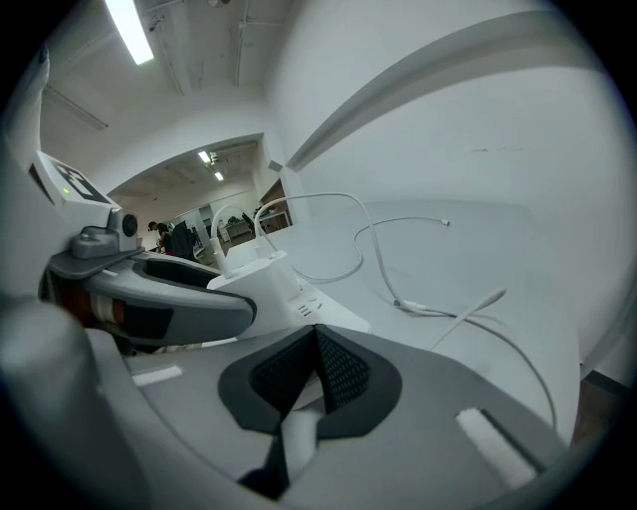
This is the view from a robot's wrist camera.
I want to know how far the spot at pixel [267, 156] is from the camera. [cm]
I'd say 226.4 cm.
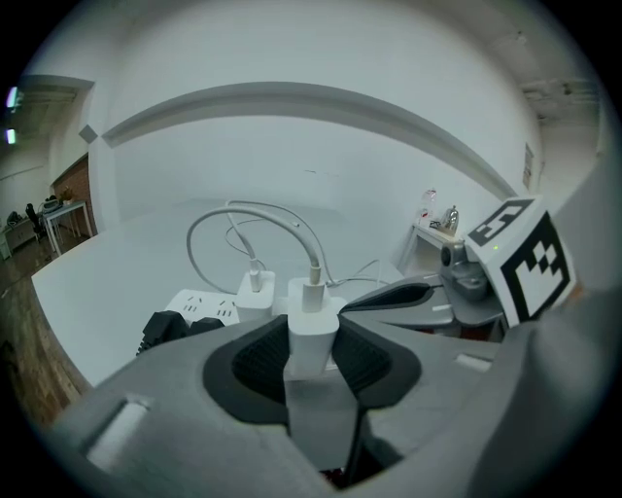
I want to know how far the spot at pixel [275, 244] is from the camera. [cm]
I'd say 39.3 cm.
